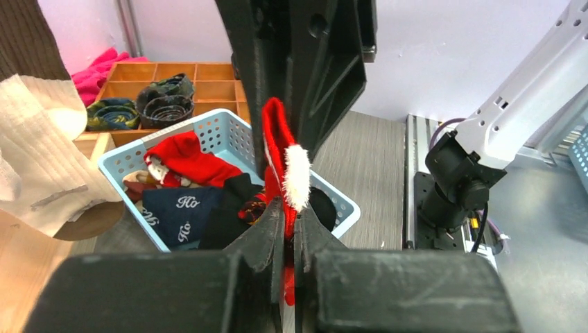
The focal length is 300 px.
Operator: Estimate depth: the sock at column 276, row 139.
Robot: About 14.8 centimetres.
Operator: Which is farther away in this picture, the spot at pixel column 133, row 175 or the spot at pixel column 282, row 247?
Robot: I'd go with the spot at pixel column 133, row 175.
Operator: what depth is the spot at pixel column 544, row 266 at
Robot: 44.2 centimetres.
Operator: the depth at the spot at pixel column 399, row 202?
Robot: Somewhere near 50.7 centimetres.
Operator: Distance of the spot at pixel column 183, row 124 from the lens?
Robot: It's 45.9 centimetres away.
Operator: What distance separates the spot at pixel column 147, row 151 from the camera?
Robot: About 39.3 centimetres from the camera.
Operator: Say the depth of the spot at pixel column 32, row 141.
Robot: Its depth is about 22.7 centimetres.
